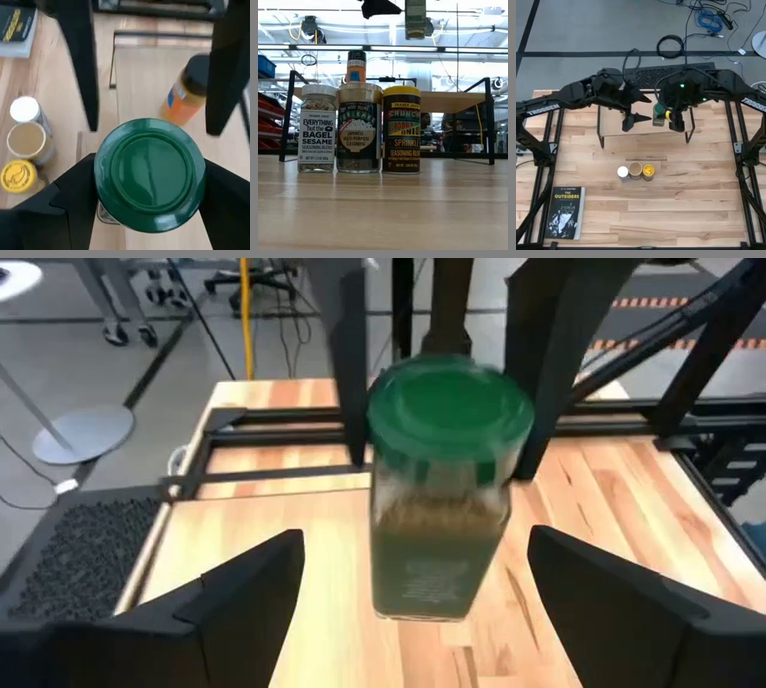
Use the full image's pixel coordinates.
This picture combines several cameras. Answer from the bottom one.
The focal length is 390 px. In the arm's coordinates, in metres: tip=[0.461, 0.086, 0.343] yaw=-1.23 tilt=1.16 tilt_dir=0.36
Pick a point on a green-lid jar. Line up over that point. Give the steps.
Green-lid jar: pixel (443, 485)
Where the gripper would land: (422, 544)
Gap right in the picture ≈ 0.005 m
Gap up in the picture ≈ 0.005 m
Picture right, in the arm's axes = (cos(yaw), sin(yaw)) = (cos(-1.23), sin(-1.23)) = (0.334, -0.942)
Picture up, in the arm's axes = (-sin(yaw), cos(yaw)) = (0.942, 0.334)
Move = gap right × picture right + gap up × picture up = 0.005 × (0.334, -0.942) + 0.005 × (0.942, 0.334) = (0.006, -0.003) m
New position = tip + move = (0.461, 0.086) + (0.006, -0.003) = (0.467, 0.083) m
Length of the move = √(0.006² + (-0.003)²) = 0.007 m
Lined up already (within 0.02 m)? 0.007 < 0.02, so yes
